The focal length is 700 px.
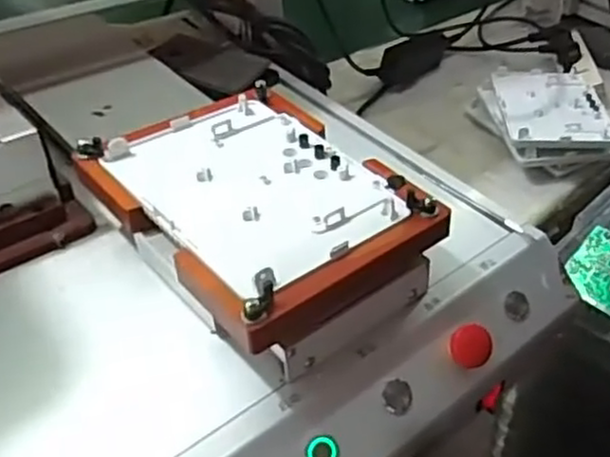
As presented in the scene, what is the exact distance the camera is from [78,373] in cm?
46.5

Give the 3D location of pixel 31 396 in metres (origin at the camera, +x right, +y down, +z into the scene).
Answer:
(-0.154, 0.098, 0.453)

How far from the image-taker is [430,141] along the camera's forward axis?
86.8 centimetres

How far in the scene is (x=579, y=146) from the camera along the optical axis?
77.3 cm

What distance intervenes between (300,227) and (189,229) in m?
0.067

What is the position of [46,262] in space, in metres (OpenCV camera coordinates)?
(-0.173, 0.023, 0.535)

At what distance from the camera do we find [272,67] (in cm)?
72.0

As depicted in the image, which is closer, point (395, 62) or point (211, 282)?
point (211, 282)

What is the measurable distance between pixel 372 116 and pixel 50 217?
0.483 meters

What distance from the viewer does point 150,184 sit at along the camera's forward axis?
0.494 metres

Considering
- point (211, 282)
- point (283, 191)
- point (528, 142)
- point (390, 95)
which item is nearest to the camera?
point (211, 282)

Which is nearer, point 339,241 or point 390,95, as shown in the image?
point 339,241

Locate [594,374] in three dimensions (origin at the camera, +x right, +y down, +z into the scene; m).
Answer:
(0.269, 0.137, 0.616)

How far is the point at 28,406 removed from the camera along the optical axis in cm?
44.8

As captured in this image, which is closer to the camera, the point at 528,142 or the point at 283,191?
the point at 283,191

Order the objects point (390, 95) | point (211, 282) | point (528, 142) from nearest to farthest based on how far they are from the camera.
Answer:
1. point (211, 282)
2. point (528, 142)
3. point (390, 95)

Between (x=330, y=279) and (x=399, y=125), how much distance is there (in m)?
0.512

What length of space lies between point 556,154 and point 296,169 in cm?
41.5

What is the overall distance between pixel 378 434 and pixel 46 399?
0.195 metres

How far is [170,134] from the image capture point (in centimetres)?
53.8

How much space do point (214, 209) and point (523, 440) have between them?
1.498 ft

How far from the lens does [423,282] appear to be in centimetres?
48.2

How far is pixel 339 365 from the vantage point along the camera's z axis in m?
0.450
